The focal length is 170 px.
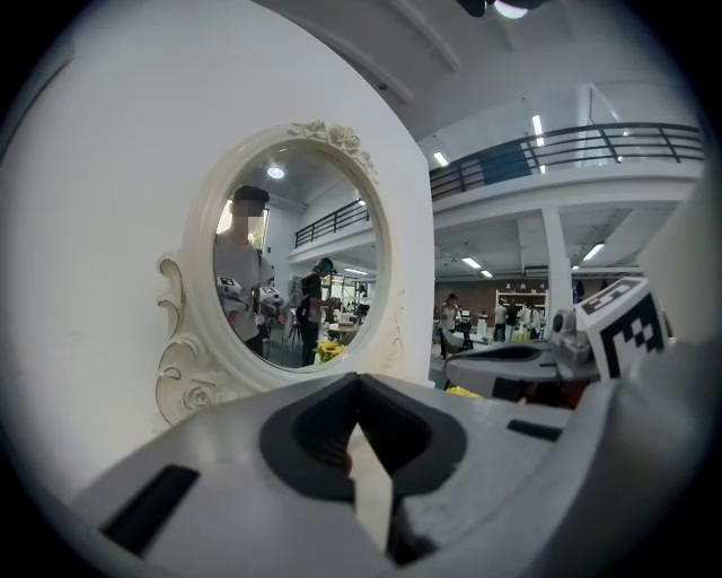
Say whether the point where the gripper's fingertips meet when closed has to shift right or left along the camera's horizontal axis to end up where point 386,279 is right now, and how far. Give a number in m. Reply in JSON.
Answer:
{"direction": "right", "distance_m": 0.081}

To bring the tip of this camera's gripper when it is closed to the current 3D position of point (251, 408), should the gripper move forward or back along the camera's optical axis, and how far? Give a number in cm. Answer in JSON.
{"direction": "back", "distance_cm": 5.3}

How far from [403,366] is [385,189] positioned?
0.625m

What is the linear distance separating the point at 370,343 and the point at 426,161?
117.6 centimetres

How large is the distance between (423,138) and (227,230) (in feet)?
15.657

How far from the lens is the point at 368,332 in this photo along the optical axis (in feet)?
1.615

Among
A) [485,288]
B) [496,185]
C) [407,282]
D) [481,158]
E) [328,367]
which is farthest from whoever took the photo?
[485,288]

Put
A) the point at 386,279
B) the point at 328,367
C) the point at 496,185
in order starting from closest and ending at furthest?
the point at 328,367 < the point at 386,279 < the point at 496,185

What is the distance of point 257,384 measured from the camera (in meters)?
0.263

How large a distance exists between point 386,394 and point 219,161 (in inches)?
15.91

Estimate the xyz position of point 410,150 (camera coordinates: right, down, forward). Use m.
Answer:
(0.269, -0.723, 0.722)

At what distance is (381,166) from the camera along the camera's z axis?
50.6cm

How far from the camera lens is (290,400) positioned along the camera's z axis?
2.67 inches

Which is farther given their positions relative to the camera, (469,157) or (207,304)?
(469,157)

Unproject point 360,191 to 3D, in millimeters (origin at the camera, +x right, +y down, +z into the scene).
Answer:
(7, -304, 483)

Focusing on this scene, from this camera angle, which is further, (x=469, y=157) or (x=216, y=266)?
(x=469, y=157)

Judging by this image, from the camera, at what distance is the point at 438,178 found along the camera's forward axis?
275.8 cm

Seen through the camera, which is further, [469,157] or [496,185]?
[469,157]

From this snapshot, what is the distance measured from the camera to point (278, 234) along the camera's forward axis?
333 mm

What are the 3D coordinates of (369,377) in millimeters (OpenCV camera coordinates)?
(7, 54, 97)

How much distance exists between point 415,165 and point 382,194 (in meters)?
0.481

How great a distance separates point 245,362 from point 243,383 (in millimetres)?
44

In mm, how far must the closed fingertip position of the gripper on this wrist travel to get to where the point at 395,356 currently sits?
479

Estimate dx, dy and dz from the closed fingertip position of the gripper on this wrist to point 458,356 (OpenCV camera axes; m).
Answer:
(0.098, 0.017, 0.048)

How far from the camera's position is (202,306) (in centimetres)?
20.9

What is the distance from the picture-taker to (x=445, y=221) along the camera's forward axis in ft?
8.523

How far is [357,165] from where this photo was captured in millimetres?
428
